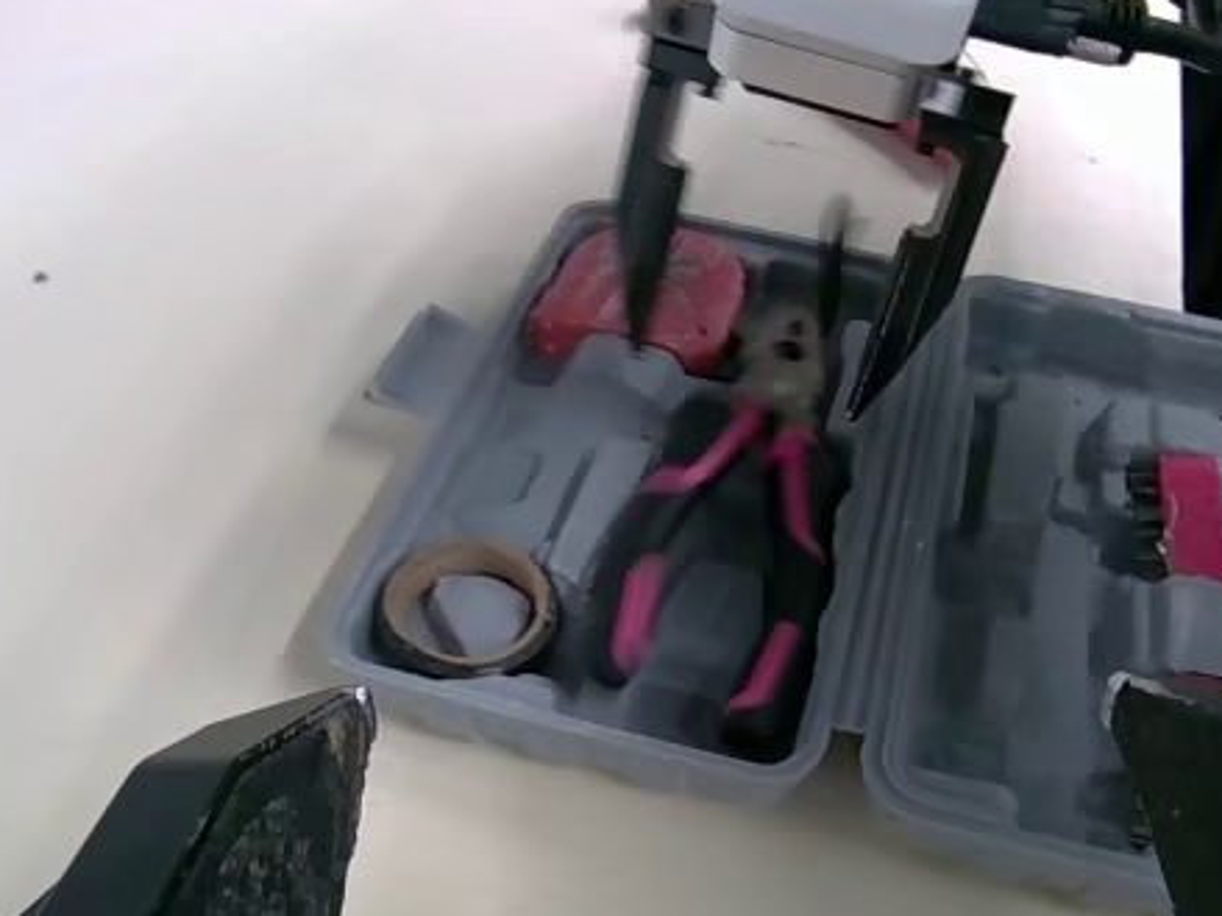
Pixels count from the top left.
Operator: Quick one: is the tape roll under 3.2cm wide?
Robot: no
